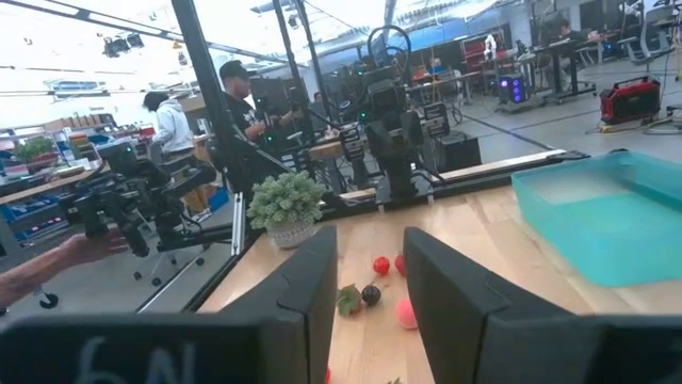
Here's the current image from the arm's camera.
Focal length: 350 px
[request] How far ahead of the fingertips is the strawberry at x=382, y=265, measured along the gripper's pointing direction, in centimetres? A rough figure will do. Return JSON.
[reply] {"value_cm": 34}
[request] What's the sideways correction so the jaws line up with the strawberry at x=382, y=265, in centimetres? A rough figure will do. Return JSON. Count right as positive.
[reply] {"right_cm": 5}
